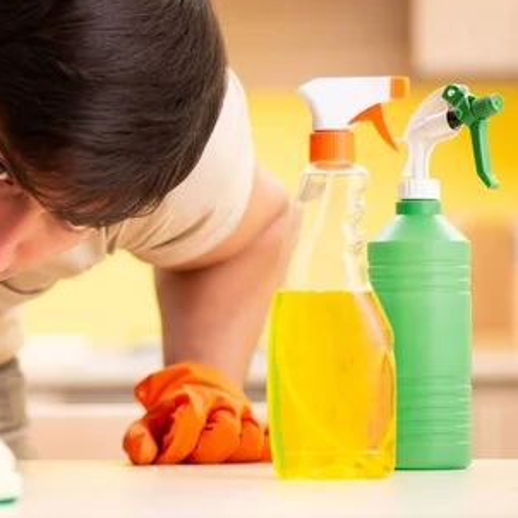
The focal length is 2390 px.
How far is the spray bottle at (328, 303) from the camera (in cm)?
160.8
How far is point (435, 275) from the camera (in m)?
1.707
